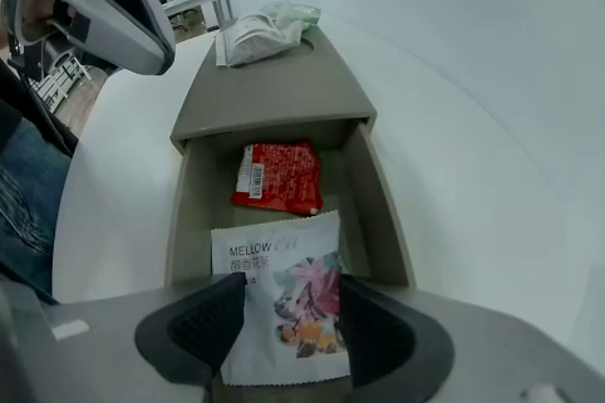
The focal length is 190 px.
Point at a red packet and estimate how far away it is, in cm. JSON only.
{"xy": [278, 177], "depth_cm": 13.3}
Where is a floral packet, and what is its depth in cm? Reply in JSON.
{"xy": [289, 339], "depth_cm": 8.7}
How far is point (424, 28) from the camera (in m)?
0.23
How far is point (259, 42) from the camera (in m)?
0.12
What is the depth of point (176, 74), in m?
0.28
